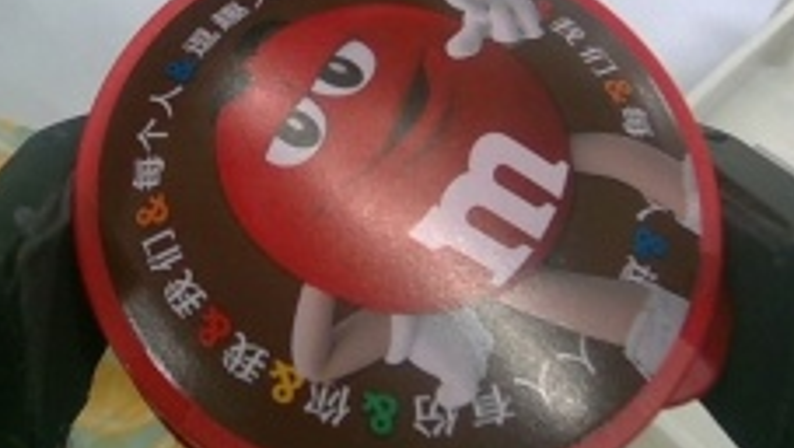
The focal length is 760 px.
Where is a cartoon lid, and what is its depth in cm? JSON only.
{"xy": [397, 211], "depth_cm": 7.7}
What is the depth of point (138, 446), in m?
0.221
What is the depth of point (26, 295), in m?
0.067
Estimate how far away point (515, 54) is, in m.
0.087
